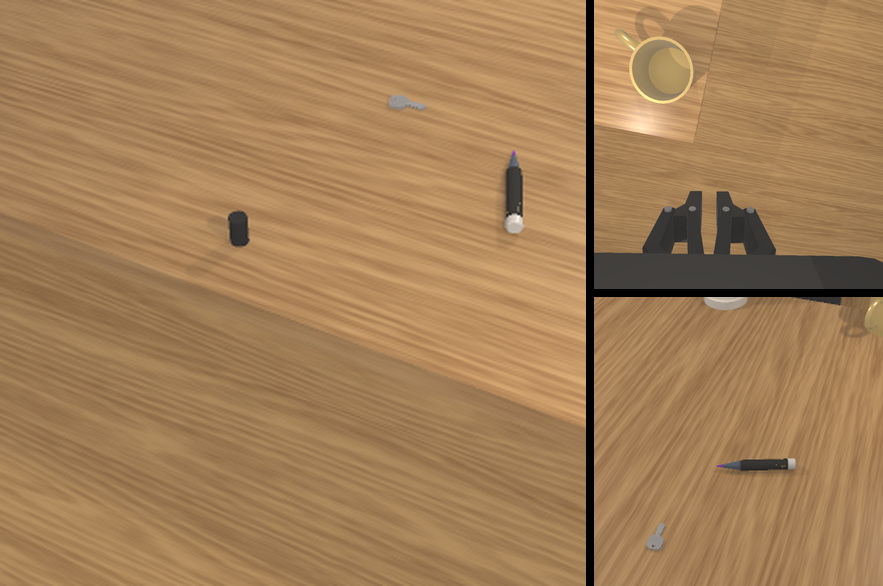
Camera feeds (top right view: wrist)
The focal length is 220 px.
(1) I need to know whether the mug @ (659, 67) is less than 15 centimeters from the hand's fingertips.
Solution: No.
